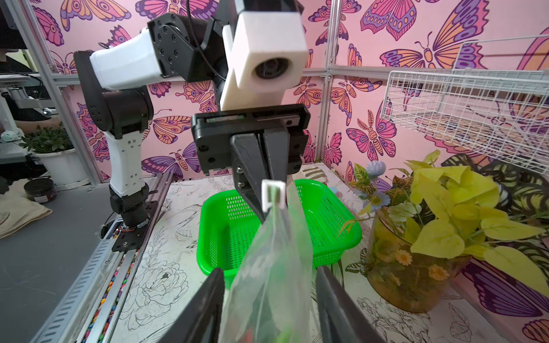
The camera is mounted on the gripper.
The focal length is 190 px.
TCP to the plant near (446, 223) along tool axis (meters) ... 0.13
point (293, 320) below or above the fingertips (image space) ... below
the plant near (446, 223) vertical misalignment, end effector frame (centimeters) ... down 8
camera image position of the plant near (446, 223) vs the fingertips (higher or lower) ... higher
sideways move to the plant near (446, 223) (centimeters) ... right 23
